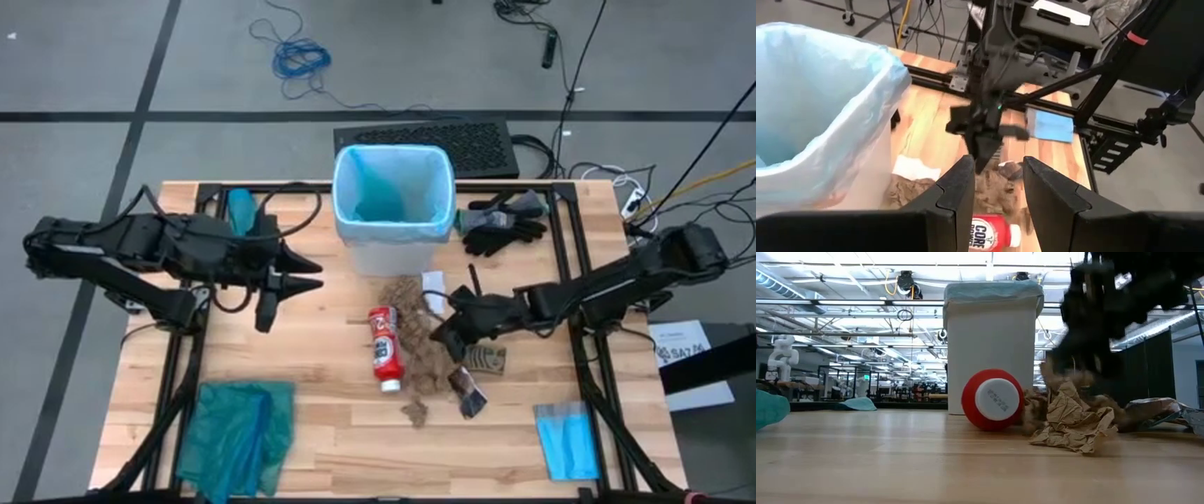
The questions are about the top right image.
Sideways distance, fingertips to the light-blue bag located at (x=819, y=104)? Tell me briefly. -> Approximately 10.8 in to the left.
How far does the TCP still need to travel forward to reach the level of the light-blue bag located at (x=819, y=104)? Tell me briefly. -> Still 10.2 in.
